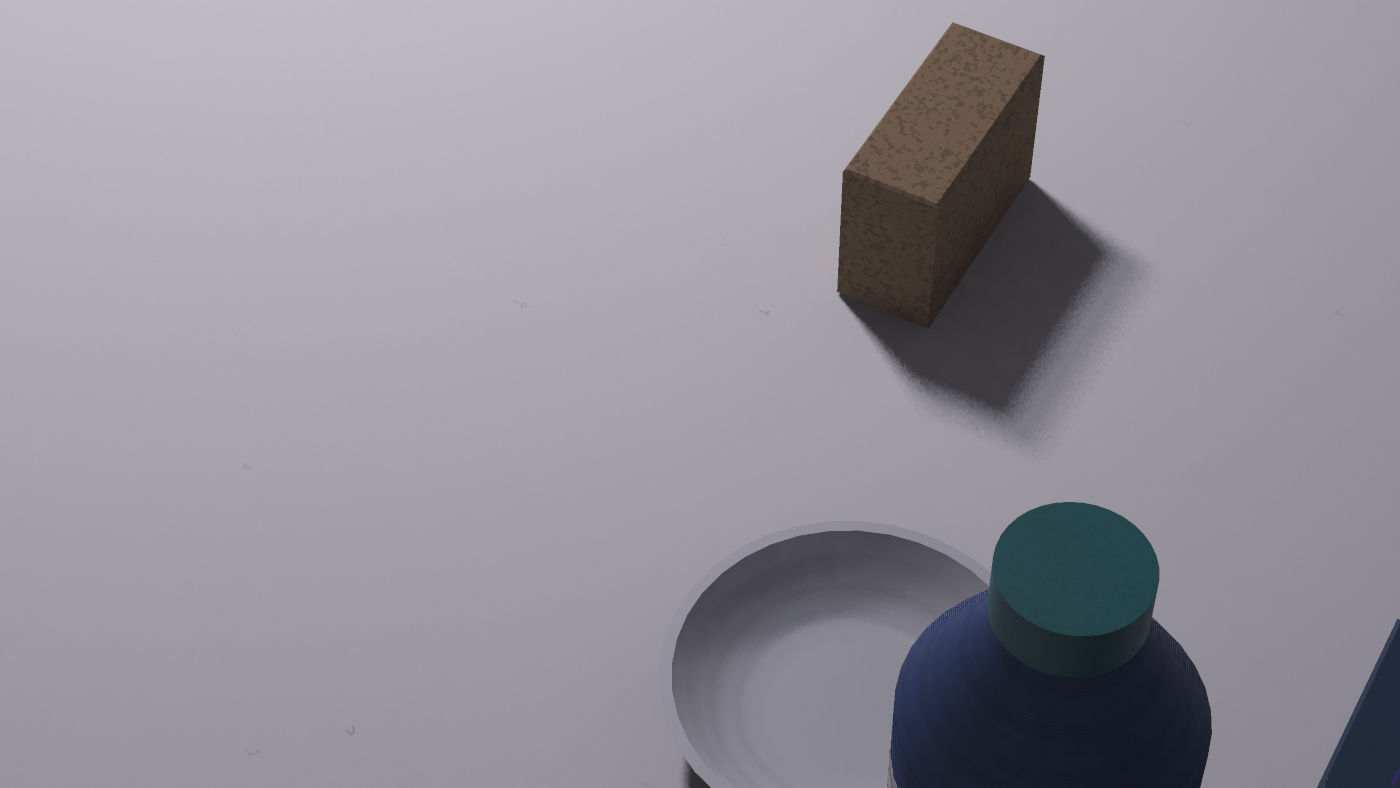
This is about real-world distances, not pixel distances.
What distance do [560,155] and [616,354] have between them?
0.248 ft

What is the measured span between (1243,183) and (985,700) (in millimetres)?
302

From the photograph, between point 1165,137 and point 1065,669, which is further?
point 1165,137

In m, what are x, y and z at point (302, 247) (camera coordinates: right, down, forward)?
(-0.108, -0.040, 0.766)

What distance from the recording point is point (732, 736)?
2.160 feet

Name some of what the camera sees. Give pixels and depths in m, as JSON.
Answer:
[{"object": "box", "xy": [938, 174], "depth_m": 0.717}]

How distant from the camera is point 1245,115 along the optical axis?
79.7 centimetres

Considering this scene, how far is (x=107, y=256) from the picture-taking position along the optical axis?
76.5 cm

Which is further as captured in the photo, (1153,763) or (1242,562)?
(1242,562)

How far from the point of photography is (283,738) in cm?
66.5

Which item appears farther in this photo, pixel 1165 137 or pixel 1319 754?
pixel 1165 137

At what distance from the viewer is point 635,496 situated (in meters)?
0.71

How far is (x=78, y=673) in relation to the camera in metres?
0.68

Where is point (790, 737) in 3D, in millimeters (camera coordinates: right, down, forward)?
(21, 81, 659)

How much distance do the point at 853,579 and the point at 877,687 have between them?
0.095 feet

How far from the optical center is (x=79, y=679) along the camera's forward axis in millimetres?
676

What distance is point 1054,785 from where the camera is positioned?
1.698ft

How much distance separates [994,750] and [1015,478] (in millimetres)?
201
